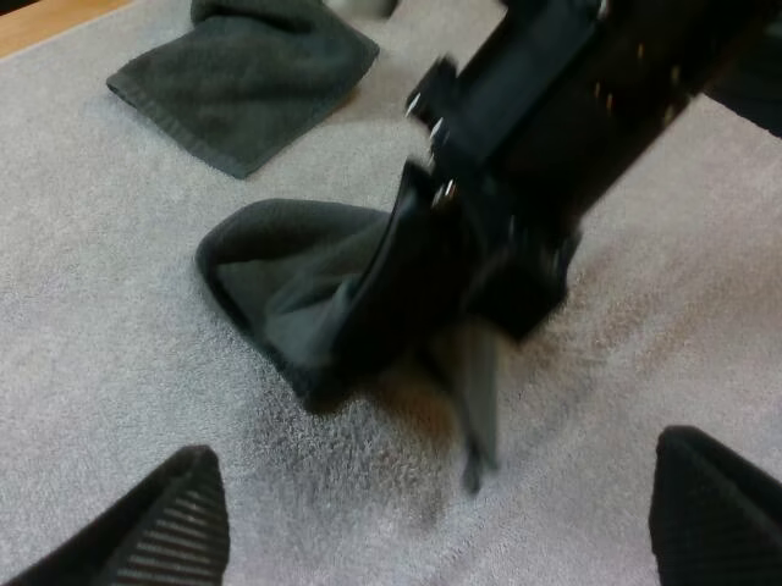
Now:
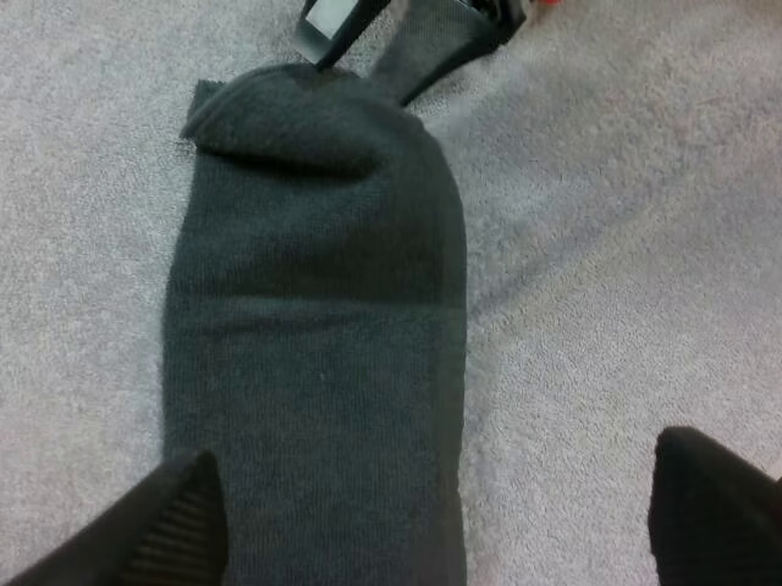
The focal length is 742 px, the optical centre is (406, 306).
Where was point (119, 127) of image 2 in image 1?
[69, 421]
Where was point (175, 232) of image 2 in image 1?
hidden
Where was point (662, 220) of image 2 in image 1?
[583, 434]
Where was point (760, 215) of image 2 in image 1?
[669, 417]
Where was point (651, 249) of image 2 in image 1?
[578, 464]
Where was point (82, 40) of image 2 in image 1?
[33, 344]
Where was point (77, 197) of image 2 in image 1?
[31, 494]
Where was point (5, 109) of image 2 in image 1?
out of view
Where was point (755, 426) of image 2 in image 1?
out of view
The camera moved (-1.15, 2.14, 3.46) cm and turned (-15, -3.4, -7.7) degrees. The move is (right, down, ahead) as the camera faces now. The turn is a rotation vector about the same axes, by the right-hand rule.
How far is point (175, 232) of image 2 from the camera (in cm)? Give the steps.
Match in image 1: hidden, so can't triangulate
Estimated depth ≈ 36.4 cm
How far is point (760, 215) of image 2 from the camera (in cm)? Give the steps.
Match in image 1: (669, 417)
Lens distortion: small
With the camera's turn undone = (669, 417) rotated by (15, 3.4, 7.7) degrees = (712, 260)
Parallax in x = 712 - 760 = -48 px
Pixels from centre = 712 - 406 = 306 px
Depth = (focal length × move right - pixels from centre × move ahead) / parallax = (742 × (-1.15) - 306 × 3.46) / (-48) = (-853.3 - 1058.76) / (-48) = -1912.06 / (-48) = 39.8 cm
